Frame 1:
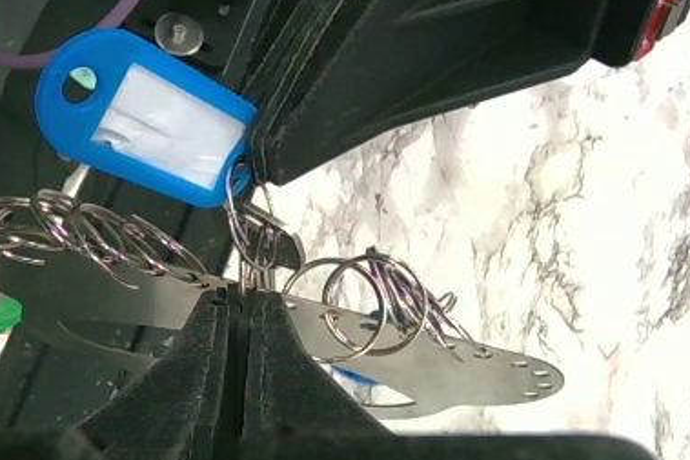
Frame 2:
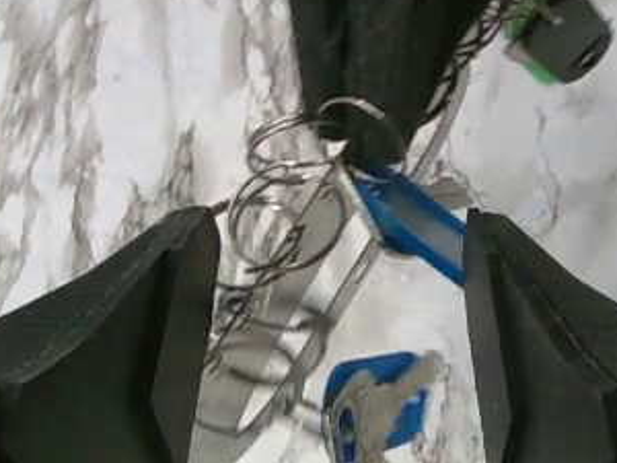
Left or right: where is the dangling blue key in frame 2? right
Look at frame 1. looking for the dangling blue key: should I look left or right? left
